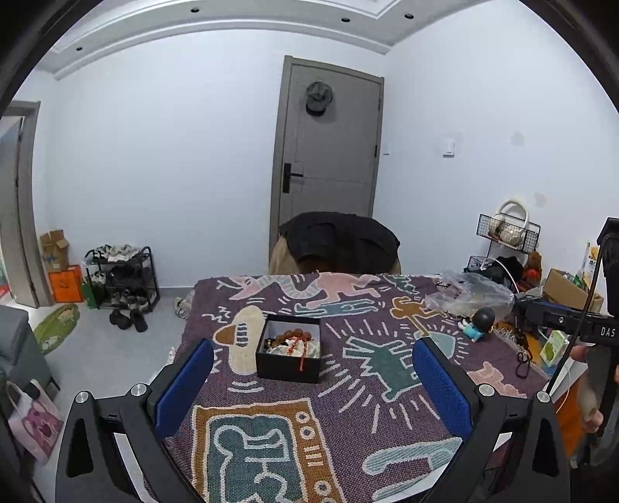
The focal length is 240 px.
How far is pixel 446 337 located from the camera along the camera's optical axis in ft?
1.638

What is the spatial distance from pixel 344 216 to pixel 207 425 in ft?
2.967

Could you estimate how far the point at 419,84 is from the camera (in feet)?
3.890

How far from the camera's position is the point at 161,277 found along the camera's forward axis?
178.1 cm

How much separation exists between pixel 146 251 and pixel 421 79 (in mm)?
2476

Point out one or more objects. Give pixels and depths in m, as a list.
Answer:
- black open box [288, 354]: 0.382 m
- patterned purple blanket [348, 387]: 0.367 m
- black jacket [341, 240]: 0.934 m

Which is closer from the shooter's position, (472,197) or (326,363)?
(326,363)

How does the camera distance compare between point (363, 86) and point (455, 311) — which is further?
point (363, 86)

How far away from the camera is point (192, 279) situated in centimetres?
187.0

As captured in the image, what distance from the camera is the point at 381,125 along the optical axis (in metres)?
1.745

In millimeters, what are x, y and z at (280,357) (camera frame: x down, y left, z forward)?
(138, 48, 350)

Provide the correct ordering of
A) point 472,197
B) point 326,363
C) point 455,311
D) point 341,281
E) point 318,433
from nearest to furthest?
point 318,433 → point 326,363 → point 455,311 → point 341,281 → point 472,197

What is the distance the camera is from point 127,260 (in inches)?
56.19

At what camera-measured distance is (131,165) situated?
1.350 m

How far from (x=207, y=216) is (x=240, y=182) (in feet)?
1.205

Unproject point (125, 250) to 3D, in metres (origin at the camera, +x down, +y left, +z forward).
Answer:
(-0.141, 1.445, 1.435)

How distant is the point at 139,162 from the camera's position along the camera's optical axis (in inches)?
53.66

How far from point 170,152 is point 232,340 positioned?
66.40 inches
